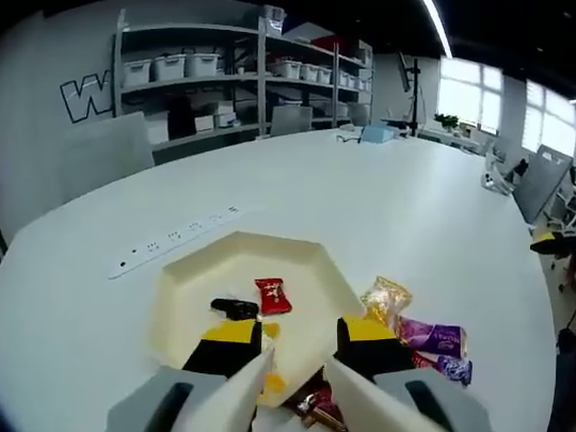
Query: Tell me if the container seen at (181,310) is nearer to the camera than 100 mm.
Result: no
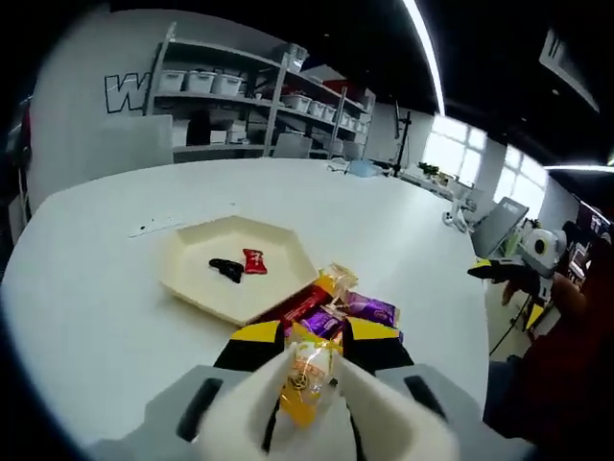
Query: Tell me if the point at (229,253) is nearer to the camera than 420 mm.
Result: yes
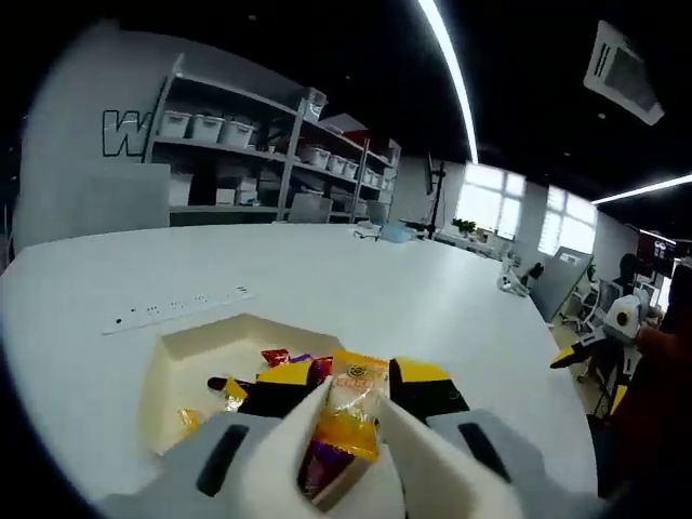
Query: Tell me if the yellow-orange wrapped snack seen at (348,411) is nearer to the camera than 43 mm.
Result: no
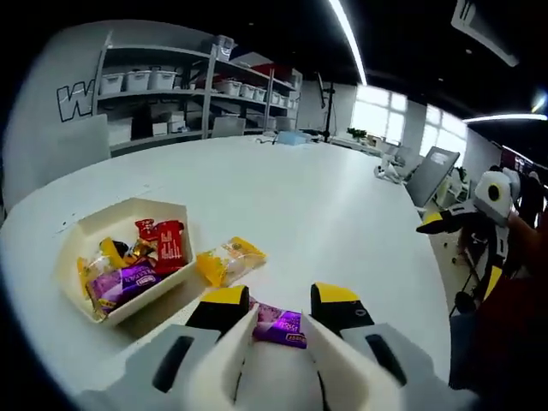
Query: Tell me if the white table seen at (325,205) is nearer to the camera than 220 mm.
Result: no
